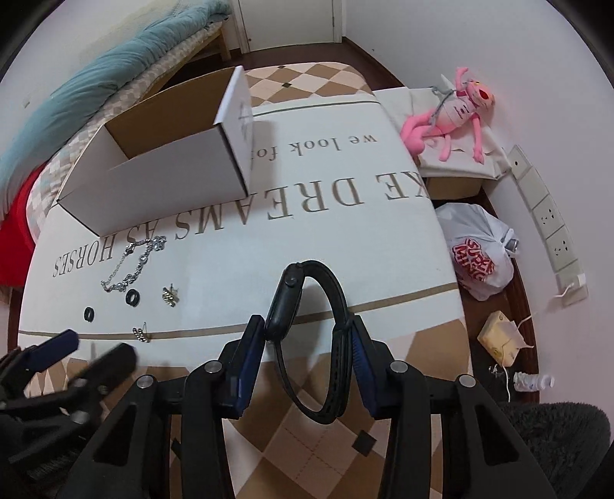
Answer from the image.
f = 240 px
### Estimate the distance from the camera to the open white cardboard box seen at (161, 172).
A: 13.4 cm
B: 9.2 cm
A: 13.4 cm

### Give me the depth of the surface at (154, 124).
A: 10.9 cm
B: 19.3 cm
B: 19.3 cm

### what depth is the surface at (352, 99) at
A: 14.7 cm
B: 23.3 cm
B: 23.3 cm

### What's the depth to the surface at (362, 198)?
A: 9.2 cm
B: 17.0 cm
B: 17.0 cm

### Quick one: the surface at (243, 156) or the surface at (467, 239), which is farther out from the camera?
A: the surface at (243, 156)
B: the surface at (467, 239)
B: the surface at (467, 239)

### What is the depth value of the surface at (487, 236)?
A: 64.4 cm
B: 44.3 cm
B: 44.3 cm

